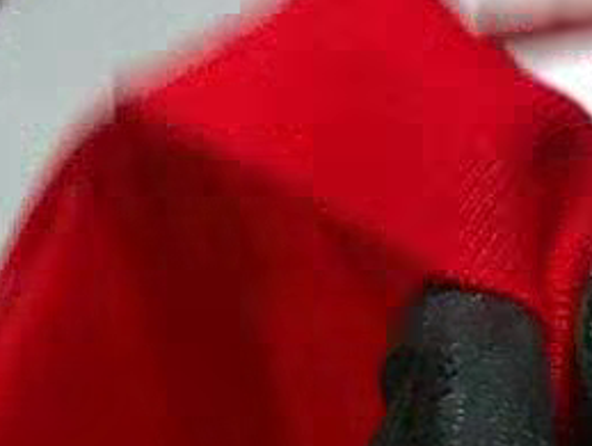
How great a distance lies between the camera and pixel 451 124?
0.282ft

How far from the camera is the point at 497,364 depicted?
0.07m

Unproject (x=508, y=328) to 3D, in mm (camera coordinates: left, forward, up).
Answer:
(-16, 70, -8)

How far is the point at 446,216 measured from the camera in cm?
8.0

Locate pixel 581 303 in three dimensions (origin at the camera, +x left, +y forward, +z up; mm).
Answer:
(-24, 76, -7)

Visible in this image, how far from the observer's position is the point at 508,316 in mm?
71

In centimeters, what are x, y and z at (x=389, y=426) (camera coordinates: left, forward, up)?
(-0.7, 6.8, -1.5)

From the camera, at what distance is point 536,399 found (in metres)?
0.07

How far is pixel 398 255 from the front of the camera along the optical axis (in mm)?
81

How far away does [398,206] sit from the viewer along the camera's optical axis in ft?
0.27

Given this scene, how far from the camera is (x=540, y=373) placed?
6.7 centimetres

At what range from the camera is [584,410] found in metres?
0.07
